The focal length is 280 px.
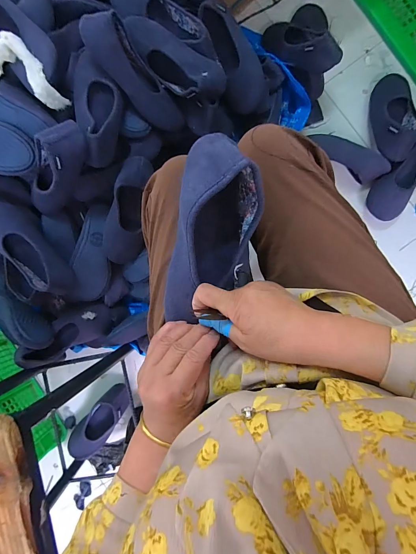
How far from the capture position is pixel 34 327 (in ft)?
2.271

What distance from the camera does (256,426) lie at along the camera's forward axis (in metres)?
0.199

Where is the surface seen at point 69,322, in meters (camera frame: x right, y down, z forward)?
(-0.372, 0.121, 0.755)

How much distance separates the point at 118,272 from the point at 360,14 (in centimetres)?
98.9

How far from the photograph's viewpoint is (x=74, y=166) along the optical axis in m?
0.563

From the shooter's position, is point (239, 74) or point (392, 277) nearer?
point (392, 277)

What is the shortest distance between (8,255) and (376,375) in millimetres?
730

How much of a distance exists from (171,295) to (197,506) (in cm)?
20.6

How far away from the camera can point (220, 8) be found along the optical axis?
0.597 metres

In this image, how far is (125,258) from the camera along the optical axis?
29.37 inches

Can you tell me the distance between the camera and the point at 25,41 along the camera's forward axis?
1.719 ft

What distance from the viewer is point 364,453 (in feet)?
0.549

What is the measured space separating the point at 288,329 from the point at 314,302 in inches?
3.71

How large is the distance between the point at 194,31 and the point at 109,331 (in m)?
0.772

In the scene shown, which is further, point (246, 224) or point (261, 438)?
point (246, 224)

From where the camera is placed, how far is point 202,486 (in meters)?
0.177

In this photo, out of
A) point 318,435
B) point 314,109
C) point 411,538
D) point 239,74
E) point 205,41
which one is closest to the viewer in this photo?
point 411,538

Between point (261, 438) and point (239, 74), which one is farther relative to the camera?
point (239, 74)

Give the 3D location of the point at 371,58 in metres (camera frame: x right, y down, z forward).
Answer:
(0.460, -0.619, 0.789)

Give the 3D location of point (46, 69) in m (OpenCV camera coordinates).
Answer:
(-0.309, -0.397, 0.526)

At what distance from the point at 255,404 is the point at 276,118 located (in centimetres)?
75.1

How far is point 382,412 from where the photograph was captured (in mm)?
188

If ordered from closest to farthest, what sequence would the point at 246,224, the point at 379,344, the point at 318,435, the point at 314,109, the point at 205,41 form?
the point at 318,435
the point at 379,344
the point at 246,224
the point at 205,41
the point at 314,109
